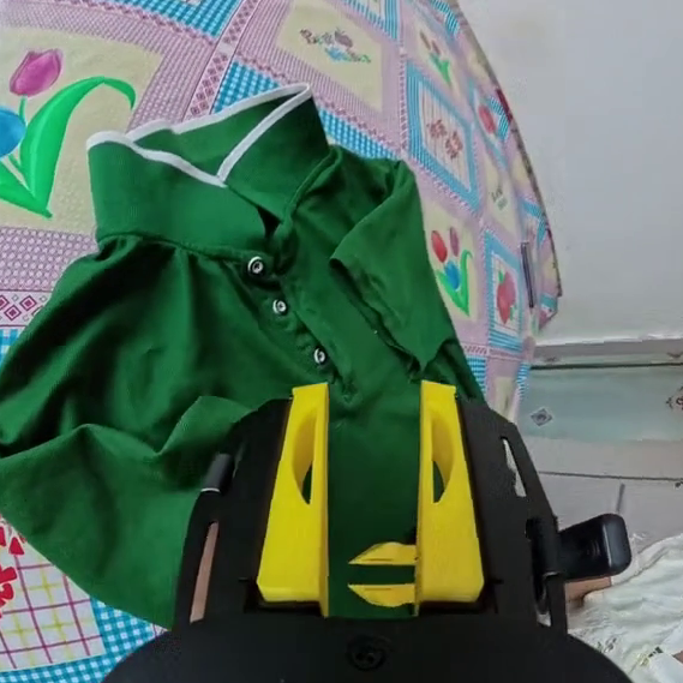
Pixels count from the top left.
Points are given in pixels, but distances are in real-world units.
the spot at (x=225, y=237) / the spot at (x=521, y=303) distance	0.99 meters
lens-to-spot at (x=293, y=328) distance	0.35 meters
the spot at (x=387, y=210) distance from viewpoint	0.45 meters
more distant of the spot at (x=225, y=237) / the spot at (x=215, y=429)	the spot at (x=225, y=237)
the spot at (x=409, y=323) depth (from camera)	0.48 meters
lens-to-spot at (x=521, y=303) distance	1.00 meters
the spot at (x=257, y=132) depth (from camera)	0.33 meters
